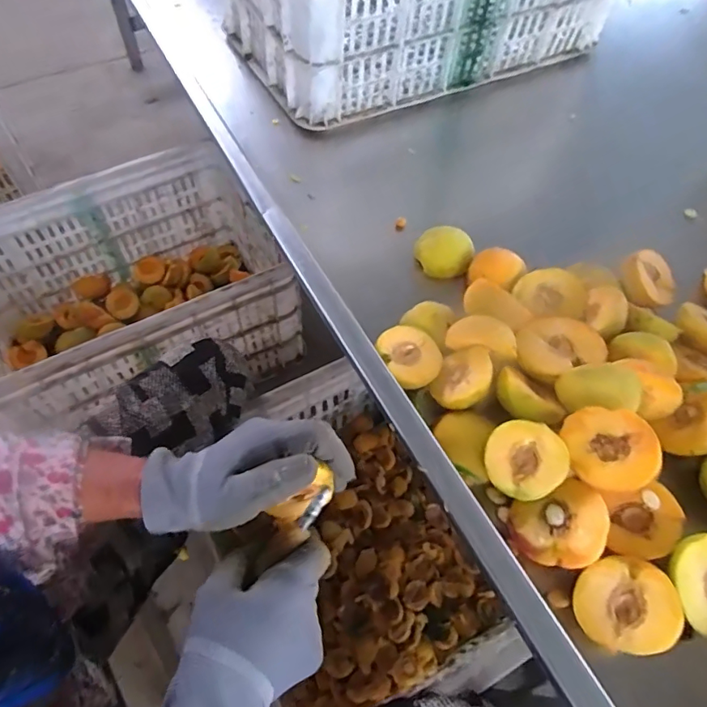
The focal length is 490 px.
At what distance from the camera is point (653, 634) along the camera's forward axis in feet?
1.097

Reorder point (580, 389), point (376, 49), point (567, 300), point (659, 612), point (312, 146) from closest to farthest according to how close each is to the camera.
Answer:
point (659, 612) < point (580, 389) < point (567, 300) < point (376, 49) < point (312, 146)

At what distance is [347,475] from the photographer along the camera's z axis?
33.2 cm

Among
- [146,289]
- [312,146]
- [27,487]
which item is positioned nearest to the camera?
[27,487]

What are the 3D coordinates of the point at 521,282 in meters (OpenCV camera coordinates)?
(0.159, -0.068, 0.492)

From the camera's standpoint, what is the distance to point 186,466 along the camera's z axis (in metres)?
0.318

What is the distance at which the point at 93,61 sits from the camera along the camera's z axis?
1512mm

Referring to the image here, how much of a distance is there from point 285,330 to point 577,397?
0.521 meters

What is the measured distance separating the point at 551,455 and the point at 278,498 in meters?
0.204

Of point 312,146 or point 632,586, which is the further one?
point 312,146

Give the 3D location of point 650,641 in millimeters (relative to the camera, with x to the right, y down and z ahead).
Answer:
(191, 188, 334)

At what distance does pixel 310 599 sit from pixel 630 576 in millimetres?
217

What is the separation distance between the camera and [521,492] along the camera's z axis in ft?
1.217

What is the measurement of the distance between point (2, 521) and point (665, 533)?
446 millimetres

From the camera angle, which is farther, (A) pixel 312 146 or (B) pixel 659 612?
(A) pixel 312 146

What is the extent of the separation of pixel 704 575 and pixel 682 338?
8.51 inches

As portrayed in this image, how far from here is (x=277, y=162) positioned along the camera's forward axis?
690mm

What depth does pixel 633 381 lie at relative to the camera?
393 millimetres

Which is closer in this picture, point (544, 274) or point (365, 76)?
point (544, 274)

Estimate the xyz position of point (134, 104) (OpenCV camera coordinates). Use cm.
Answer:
(-63.0, -70.8, 136.5)

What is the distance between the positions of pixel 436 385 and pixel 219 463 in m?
0.209

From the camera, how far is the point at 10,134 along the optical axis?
0.984 meters

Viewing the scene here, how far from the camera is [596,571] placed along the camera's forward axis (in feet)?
1.148
